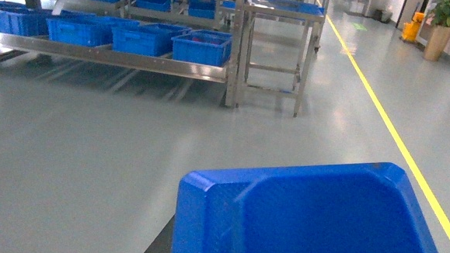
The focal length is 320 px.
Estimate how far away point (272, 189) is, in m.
0.063
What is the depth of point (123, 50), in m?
2.186
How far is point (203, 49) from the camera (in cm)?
212.8
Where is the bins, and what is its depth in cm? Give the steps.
Location: (202, 46)
Opposite edges: (173, 44), (230, 50)
Apparent size = √((230 − 173)² + (50 − 44)²) = 57 px
Actual size ≈ 41.4 cm
Distance from the camera = focal length × actual size ÷ apparent size = 320 × 41.4 ÷ 57 = 232.4 cm
